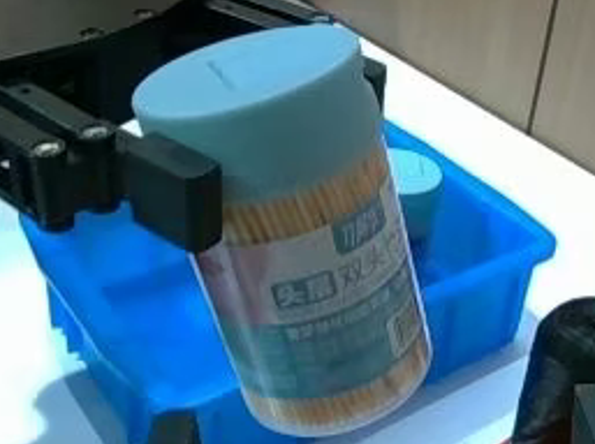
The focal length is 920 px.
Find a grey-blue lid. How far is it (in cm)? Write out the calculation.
Pixel: (260, 112)
Edge pixels: (177, 138), (368, 88)
Size in pixels = √((368 − 177)² + (138 − 88)²) = 197 px
True size ≈ 3.8 cm
Depth = focal length × true size / size in pixels = 920 × 3.8 / 197 = 17.7 cm
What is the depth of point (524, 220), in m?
0.51
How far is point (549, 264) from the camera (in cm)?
60.5
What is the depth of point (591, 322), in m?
0.29
